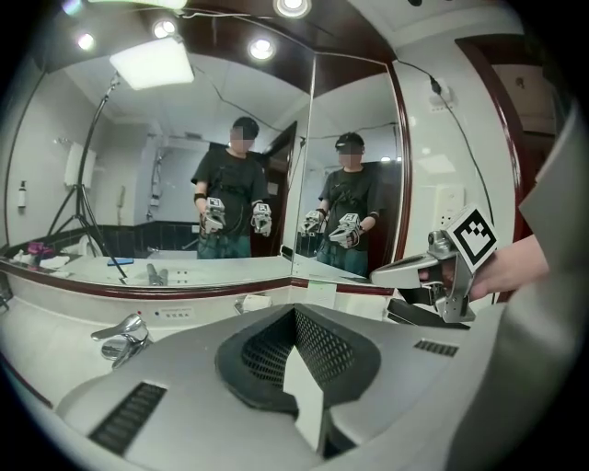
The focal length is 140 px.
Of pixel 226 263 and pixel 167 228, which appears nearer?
pixel 226 263

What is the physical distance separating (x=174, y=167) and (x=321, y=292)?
100.81 inches

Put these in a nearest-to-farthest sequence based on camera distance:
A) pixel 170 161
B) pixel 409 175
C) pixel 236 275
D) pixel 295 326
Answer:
pixel 295 326 → pixel 409 175 → pixel 236 275 → pixel 170 161

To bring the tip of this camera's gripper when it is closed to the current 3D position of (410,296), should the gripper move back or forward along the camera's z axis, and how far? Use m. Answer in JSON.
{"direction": "forward", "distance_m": 0.046}

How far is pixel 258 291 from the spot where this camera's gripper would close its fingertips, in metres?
0.34

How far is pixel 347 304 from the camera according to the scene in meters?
0.44

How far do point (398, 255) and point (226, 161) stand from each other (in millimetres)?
1092

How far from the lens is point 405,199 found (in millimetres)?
395

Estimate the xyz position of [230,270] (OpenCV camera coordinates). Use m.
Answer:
(-0.361, 0.219, 0.759)

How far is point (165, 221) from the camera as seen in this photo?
1.75 meters

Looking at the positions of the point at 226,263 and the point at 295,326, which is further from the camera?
the point at 226,263

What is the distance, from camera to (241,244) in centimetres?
101.2

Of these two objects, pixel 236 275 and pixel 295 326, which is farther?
pixel 236 275

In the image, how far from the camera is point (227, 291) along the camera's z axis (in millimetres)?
356

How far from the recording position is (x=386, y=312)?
16.76 inches

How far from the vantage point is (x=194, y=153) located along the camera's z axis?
1735 mm

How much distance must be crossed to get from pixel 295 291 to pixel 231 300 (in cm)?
21.9

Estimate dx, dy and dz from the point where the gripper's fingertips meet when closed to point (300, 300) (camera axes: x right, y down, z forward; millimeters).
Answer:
(22, 188, 361)

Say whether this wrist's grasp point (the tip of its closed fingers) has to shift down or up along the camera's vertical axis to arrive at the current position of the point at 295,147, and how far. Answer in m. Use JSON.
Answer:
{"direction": "up", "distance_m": 0.723}

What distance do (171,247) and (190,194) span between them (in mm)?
955

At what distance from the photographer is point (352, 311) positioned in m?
0.41

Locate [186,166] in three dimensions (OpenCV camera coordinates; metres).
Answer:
(-1.652, -1.047, 1.730)

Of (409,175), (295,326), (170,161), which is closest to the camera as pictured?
(295,326)

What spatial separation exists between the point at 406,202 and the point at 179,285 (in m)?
0.74

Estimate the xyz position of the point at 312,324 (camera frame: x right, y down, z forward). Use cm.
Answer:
(1.4, 6.3, 8.5)

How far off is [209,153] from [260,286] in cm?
96.3

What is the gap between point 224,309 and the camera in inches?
14.02
